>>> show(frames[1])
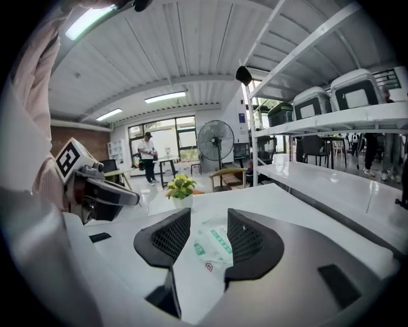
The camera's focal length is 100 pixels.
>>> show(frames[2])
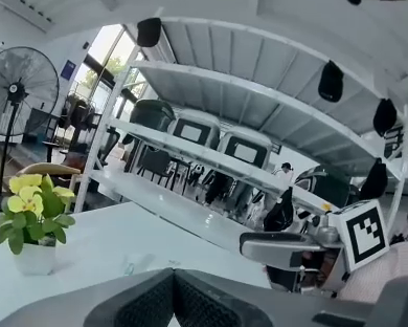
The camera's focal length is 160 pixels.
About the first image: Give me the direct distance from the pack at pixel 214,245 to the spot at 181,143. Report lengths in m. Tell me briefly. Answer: About 4.54m, straight-line.
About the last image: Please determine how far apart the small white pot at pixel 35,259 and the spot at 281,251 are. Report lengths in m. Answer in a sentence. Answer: I'd say 0.34m.
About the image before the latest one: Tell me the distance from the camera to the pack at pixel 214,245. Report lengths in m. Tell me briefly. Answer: Approximately 0.18m.
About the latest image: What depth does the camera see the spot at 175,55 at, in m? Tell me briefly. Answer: 1.41m, roughly.
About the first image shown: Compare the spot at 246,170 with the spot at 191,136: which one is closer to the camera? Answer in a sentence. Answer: The spot at 246,170 sits closer.
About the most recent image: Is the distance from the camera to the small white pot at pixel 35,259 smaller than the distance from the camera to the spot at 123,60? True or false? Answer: True
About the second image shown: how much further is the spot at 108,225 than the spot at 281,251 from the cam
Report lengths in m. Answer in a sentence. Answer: That's about 0.20m.
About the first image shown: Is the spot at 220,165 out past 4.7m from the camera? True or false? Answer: False
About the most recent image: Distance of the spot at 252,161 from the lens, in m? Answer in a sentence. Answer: It's 0.94m away.
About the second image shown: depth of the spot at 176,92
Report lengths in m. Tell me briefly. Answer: About 1.25m from the camera.
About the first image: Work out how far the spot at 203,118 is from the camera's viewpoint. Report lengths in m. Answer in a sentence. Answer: It's 4.14m away.
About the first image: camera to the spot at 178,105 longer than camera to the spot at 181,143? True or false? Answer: False
